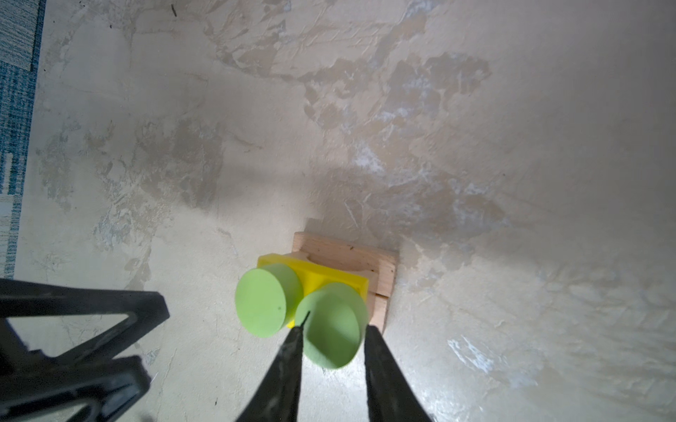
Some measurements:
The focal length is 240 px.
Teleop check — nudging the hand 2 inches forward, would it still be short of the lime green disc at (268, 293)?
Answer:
No
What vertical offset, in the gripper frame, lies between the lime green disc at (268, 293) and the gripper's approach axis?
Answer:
Up by 0.2 inches
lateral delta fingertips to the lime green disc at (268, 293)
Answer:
Left by 1.1 inches
